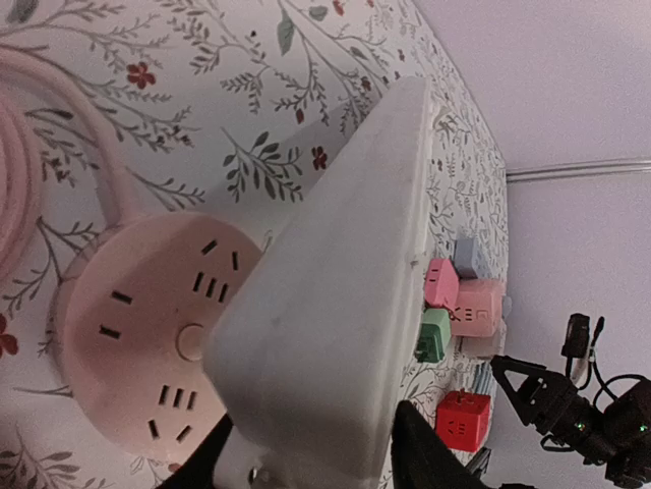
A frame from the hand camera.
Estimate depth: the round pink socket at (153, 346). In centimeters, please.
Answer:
Looks like 10.9 centimeters.
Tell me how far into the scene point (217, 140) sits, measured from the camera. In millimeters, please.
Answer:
Somewhere near 167 millimeters.
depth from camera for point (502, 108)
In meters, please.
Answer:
Roughly 0.608 meters from the viewpoint.
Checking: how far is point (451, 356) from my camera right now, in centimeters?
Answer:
42.4 centimeters or so.
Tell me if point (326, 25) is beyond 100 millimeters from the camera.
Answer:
yes
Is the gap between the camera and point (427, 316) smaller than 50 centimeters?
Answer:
yes
